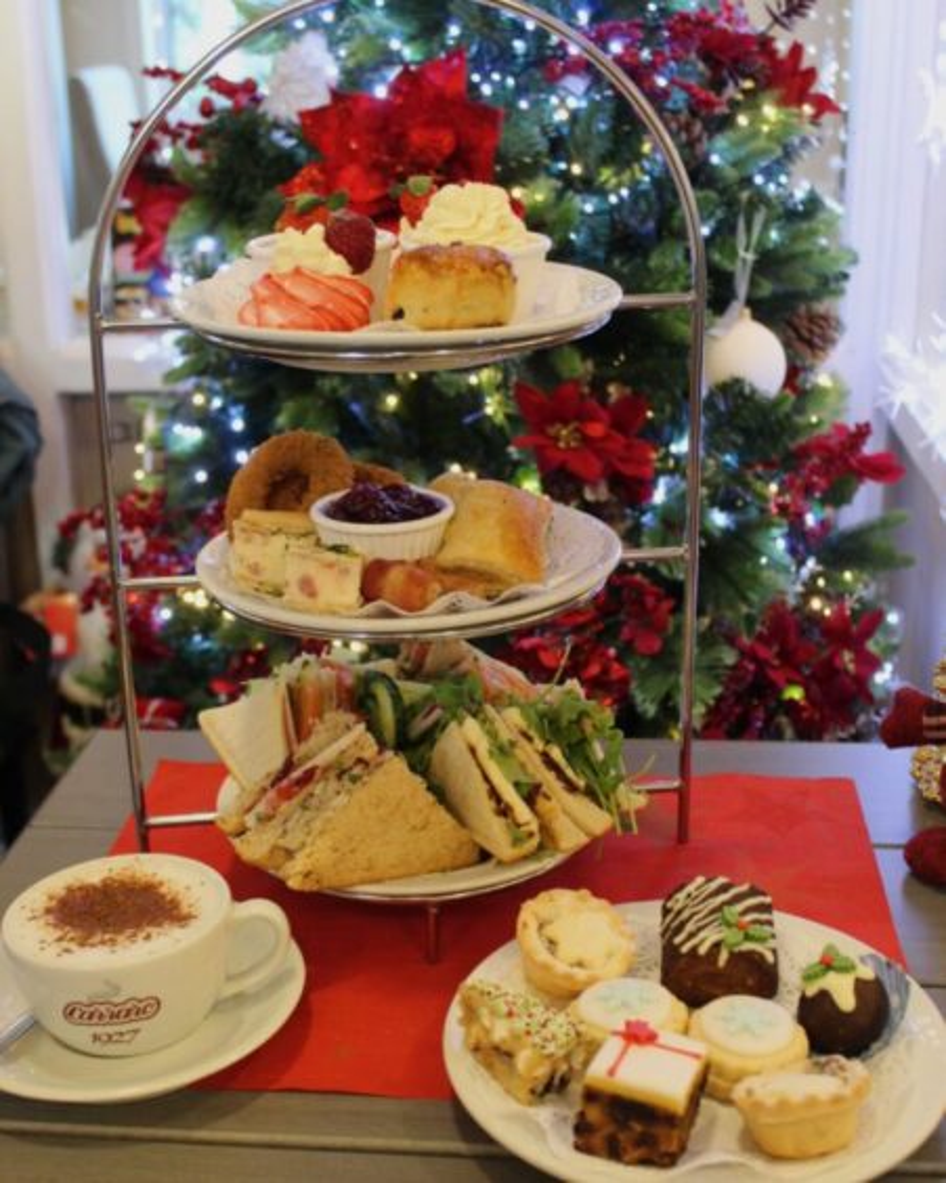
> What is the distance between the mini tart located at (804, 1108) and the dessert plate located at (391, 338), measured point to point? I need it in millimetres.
About 370 millimetres
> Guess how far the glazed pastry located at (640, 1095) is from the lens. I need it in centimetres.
About 97.6 centimetres
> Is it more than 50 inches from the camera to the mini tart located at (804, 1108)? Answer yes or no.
No
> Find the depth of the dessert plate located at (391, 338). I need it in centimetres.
About 106.3 centimetres
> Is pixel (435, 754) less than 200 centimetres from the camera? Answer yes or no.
Yes
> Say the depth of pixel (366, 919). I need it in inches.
About 46.8 inches
